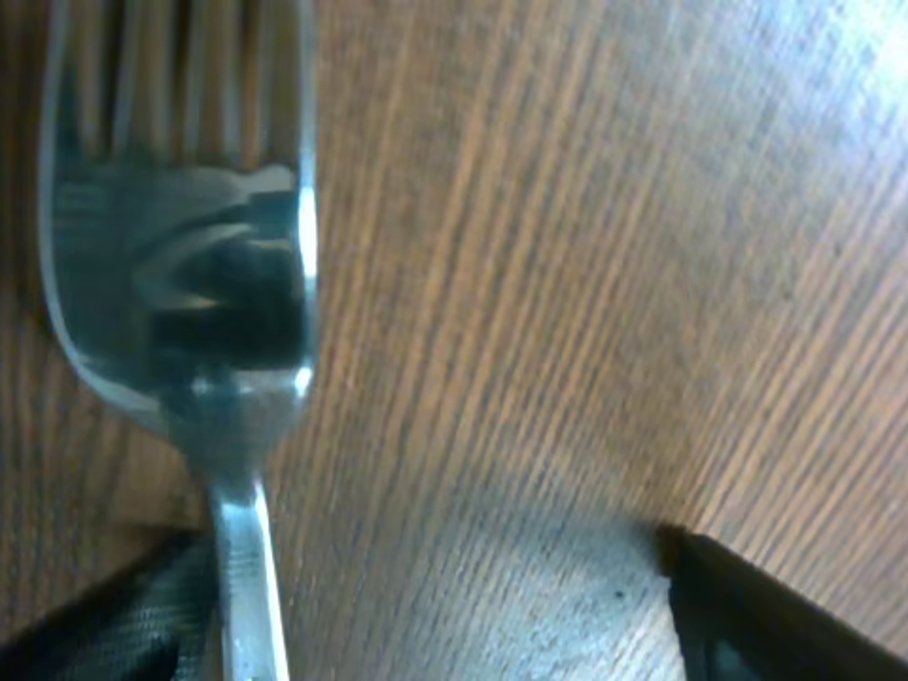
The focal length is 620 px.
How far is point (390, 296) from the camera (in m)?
0.08
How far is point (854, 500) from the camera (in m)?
0.09
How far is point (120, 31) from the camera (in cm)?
6.3
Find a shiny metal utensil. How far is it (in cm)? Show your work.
Pixel: (178, 131)
Edges: (61, 340), (314, 340)
Size in pixels = 314 - 61 = 253 px
True size ≈ 2.8 cm
Distance from the camera = focal length * true size / size in pixels = 620 * 2.8 / 253 = 6.9 cm
